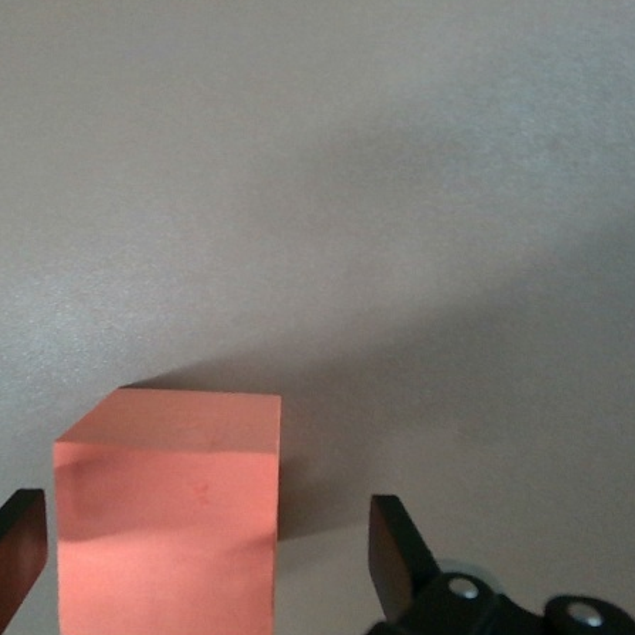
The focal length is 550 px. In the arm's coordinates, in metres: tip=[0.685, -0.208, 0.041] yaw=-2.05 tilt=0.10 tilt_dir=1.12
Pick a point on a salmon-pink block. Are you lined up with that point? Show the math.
Salmon-pink block: at (168, 475)
Where the gripper would land: (208, 522)
Offset right in the image ≈ -0.007 m
Offset up in the image ≈ 0.021 m
Image right, in the arm's axes = (cos(yaw), sin(yaw)) = (cos(-2.05), sin(-2.05)) = (-0.461, -0.887)
Image up, in the arm's axes = (-sin(yaw), cos(yaw)) = (0.887, -0.461)
Move = offset right × image right + offset up × image up = -0.007 × (-0.461, -0.887) + 0.021 × (0.887, -0.461) = (0.022, -0.003) m
Target = tip + move = (0.685, -0.208) + (0.022, -0.003) = (0.707, -0.211) m
Distance to move = √(0.022² + (-0.003)²) = 0.022 m
Lined up (within 0.02 m)? 0.022 ≥ 0.02, so no
